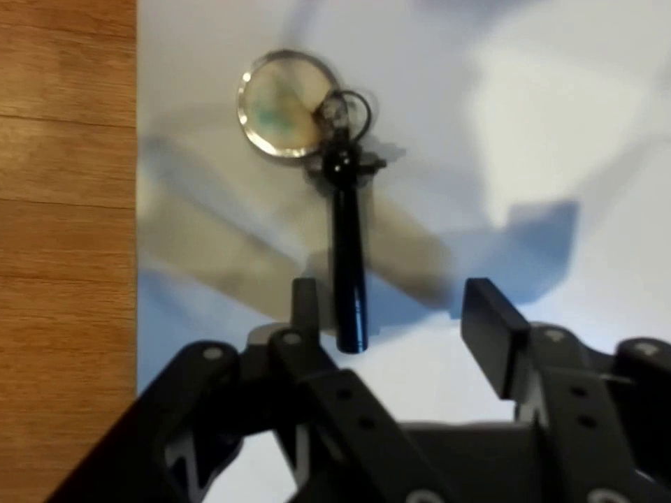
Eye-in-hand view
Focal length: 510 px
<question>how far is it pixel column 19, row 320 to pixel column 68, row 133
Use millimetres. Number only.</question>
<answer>374</answer>
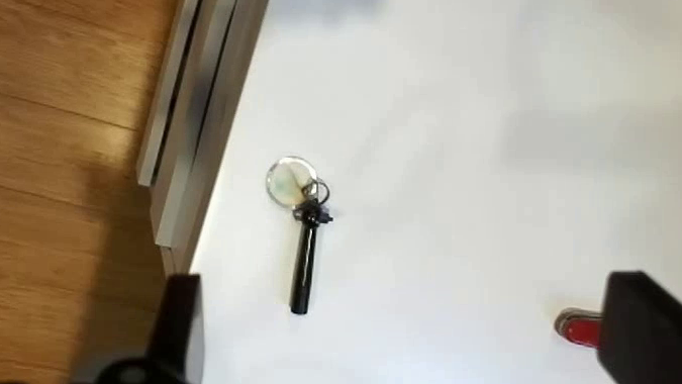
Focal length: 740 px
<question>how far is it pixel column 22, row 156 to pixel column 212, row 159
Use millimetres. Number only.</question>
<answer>765</answer>
